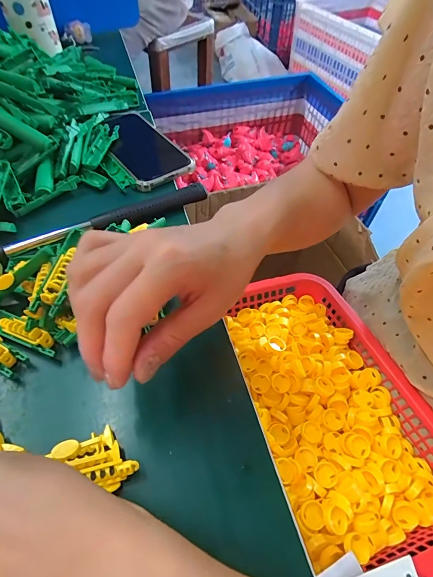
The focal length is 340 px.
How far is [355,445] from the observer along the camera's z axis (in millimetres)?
303

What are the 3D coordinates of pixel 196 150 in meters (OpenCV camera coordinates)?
(-0.075, -0.526, 1.293)

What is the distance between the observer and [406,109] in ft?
0.787

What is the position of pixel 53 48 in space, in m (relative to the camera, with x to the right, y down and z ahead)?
(-0.266, -0.392, 0.555)

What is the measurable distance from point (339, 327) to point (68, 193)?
33.9cm

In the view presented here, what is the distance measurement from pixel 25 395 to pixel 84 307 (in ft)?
0.434

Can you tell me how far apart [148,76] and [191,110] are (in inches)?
7.75

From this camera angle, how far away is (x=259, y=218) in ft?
0.784

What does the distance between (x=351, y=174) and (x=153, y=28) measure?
1.088m

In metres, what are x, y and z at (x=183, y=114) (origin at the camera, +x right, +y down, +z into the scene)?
(-0.117, -0.624, 1.220)

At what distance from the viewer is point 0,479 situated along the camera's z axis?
13.9cm

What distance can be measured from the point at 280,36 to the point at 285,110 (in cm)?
117.1

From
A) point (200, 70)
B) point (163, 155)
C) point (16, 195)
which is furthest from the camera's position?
point (200, 70)

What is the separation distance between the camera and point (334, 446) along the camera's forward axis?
312 millimetres

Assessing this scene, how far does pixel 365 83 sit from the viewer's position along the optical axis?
236 millimetres

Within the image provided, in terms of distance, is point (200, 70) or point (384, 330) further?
point (200, 70)

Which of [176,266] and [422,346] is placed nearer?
[176,266]

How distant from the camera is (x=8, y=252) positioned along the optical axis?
0.311 m

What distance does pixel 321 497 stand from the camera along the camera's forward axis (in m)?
0.281

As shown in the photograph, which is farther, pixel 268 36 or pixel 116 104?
pixel 268 36

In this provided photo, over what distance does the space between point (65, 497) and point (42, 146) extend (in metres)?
0.363

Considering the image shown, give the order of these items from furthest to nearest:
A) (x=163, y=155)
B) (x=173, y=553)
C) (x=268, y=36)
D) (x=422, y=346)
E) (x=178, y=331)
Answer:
(x=268, y=36) > (x=163, y=155) > (x=422, y=346) > (x=178, y=331) > (x=173, y=553)

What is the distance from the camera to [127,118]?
0.467 metres
